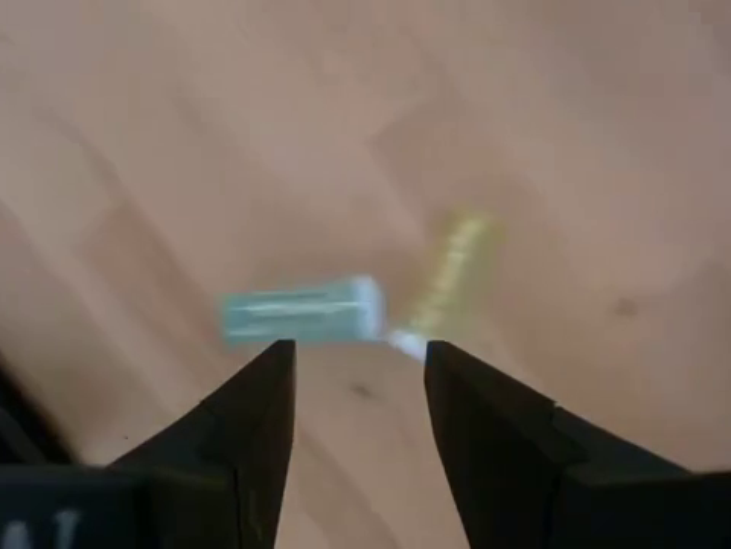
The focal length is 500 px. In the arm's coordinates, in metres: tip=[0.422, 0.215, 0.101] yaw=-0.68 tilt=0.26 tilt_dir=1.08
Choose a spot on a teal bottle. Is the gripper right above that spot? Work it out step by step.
Teal bottle: pixel (296, 310)
Where the gripper would land: (361, 301)
Error right in the picture ≈ -0.025 m
Error up in the picture ≈ -0.004 m
Picture right, in the arm's axes = (cos(yaw), sin(yaw)) = (cos(-0.68), sin(-0.68)) = (0.778, -0.629)
Picture up, in the arm's axes = (-sin(yaw), cos(yaw)) = (0.629, 0.778)
Move = error right × picture right + error up × picture up = -0.025 × (0.778, -0.629) + (-0.004) × (0.629, 0.778) = (-0.022, 0.013) m
Goal = tip + move = (0.422, 0.215) + (-0.022, 0.013) = (0.400, 0.228) m
Length of the move = √((-0.022)² + 0.013²) = 0.026 m
Lined up (within 0.02 m)? 0.026 ≥ 0.02, so no
